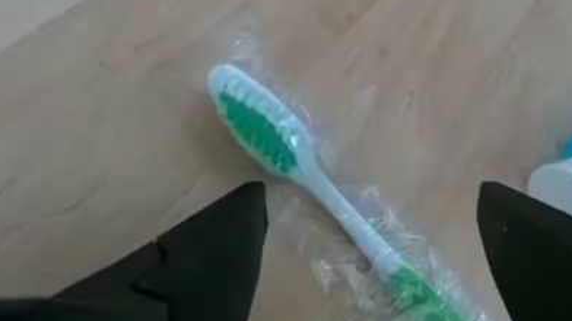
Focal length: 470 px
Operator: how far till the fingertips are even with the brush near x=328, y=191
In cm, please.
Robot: 0.8 centimeters
